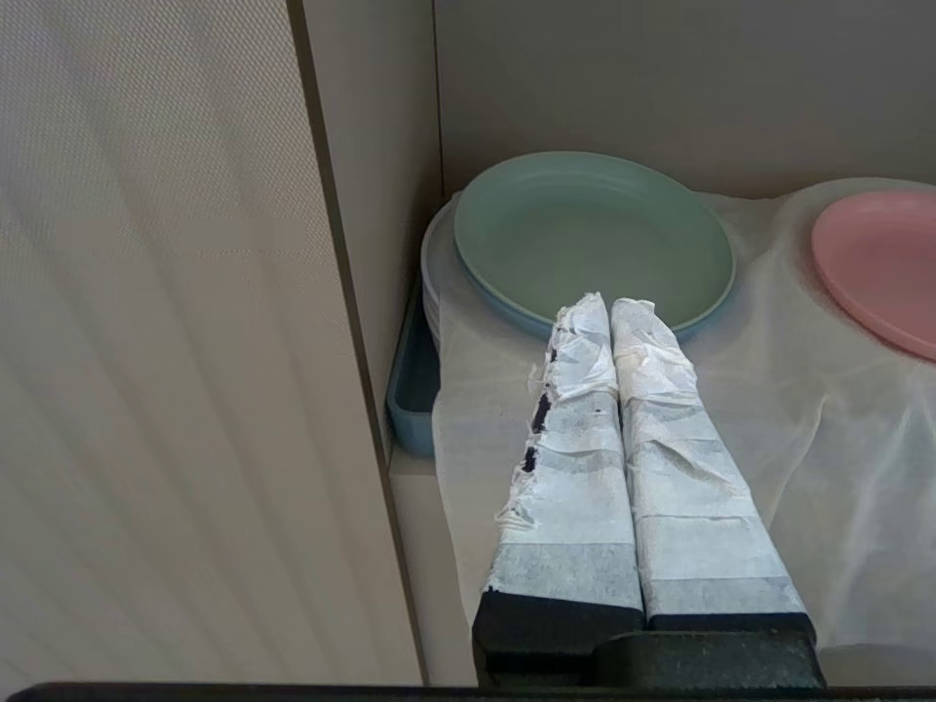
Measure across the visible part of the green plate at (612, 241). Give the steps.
Physical span ≈ 19.5 cm
Opposite edges: (455, 243), (727, 241)
Span in pixels = √((727 − 455)² + (243 − 241)²) = 272 px
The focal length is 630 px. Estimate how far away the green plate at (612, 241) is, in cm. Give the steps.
Depth = focal length × physical span ÷ span in pixels = 630 × 19.5 ÷ 272 = 45.2 cm
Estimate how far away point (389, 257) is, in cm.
35.3
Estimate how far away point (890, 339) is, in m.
0.41
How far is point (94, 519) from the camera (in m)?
0.40
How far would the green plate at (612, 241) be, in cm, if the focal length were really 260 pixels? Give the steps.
Depth = focal length × physical span ÷ span in pixels = 260 × 19.5 ÷ 272 = 18.6 cm
